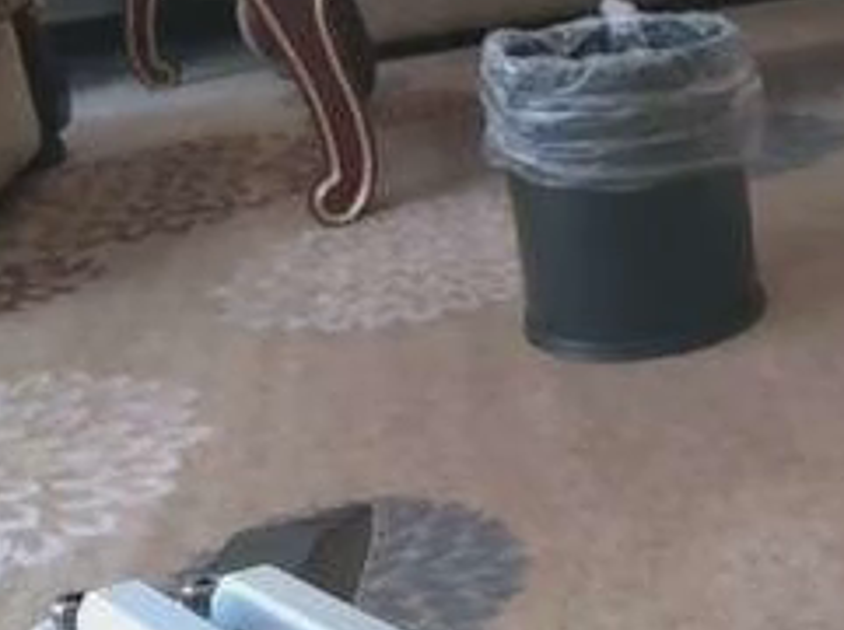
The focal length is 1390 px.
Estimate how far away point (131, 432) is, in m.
1.184
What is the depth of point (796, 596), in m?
0.821
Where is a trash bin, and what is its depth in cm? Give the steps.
Pixel: (621, 110)
Endpoints: (513, 191), (743, 167)
Size in pixels = sqrt((743 - 513)^2 + (191 - 167)^2) = 231 px
Actual size ≈ 19.7 cm
Depth = focal length * actual size / size in pixels = 1390 * 19.7 / 231 = 118.5 cm
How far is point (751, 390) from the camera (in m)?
1.110
